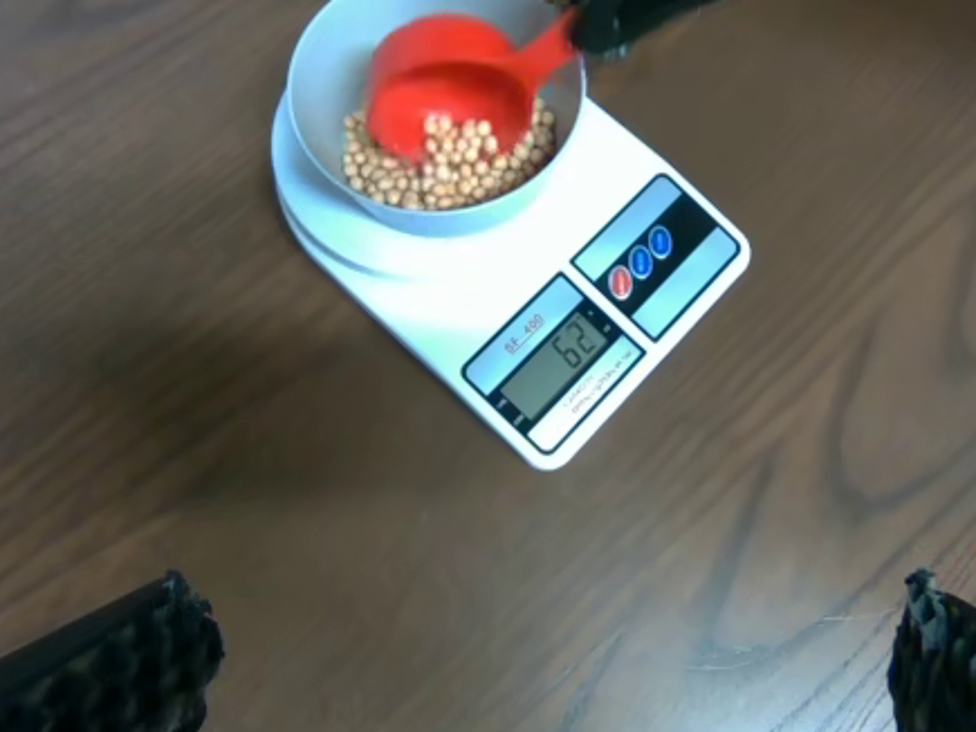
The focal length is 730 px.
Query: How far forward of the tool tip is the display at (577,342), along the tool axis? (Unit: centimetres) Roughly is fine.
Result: 24 centimetres
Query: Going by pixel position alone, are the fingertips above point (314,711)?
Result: yep
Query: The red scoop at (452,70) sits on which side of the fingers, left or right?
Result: left
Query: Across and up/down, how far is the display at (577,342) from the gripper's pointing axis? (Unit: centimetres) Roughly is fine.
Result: right by 1 centimetre and down by 6 centimetres
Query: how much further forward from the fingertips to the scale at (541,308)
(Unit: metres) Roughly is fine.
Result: 0.25 metres
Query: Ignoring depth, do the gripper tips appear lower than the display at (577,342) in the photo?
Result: yep
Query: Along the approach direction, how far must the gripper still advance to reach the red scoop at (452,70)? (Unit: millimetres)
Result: 227 millimetres
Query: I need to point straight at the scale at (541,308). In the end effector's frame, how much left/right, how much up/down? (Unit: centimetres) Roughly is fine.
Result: left by 1 centimetre and down by 5 centimetres
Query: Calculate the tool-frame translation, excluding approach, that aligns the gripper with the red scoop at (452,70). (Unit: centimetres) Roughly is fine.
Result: left by 4 centimetres and up by 5 centimetres
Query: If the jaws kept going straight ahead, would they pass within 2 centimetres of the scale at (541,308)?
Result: nope
